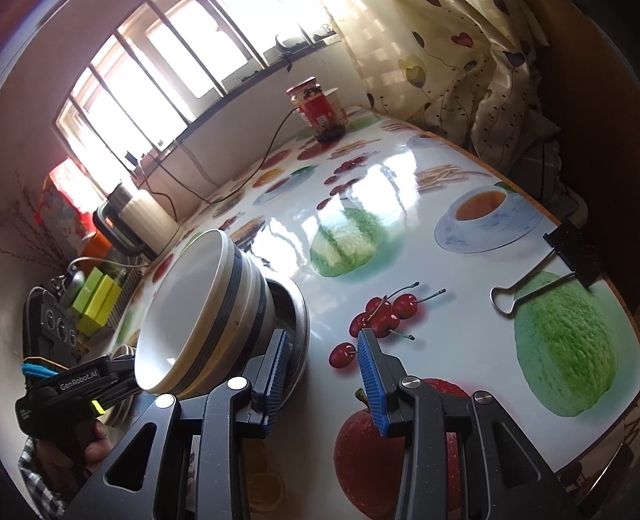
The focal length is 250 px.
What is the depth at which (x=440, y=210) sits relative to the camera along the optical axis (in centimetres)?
18.6

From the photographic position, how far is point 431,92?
14.54 inches

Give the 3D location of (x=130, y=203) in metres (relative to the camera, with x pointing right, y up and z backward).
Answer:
(-0.474, 0.173, -0.465)

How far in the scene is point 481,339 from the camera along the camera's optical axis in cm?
11.2

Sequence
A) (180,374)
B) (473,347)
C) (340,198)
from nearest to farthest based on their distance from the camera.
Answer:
(180,374), (473,347), (340,198)

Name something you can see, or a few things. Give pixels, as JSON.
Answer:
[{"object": "blue cable", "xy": [38, 370]}, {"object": "checked sleeve", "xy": [34, 472]}]

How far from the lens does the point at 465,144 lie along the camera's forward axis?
1.300ft

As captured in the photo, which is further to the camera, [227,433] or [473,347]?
[473,347]

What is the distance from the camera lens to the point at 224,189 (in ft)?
2.082

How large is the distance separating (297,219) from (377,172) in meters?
0.113

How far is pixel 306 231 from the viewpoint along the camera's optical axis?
0.267 m

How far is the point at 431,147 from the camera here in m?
0.249

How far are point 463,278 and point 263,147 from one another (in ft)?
2.193

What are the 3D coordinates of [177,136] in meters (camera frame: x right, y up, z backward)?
(-0.431, 0.411, -0.570)

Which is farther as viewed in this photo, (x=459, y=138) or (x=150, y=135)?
(x=150, y=135)

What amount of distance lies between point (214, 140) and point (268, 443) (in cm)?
73.5

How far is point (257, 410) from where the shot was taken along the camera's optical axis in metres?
0.067

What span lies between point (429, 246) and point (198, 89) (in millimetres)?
801
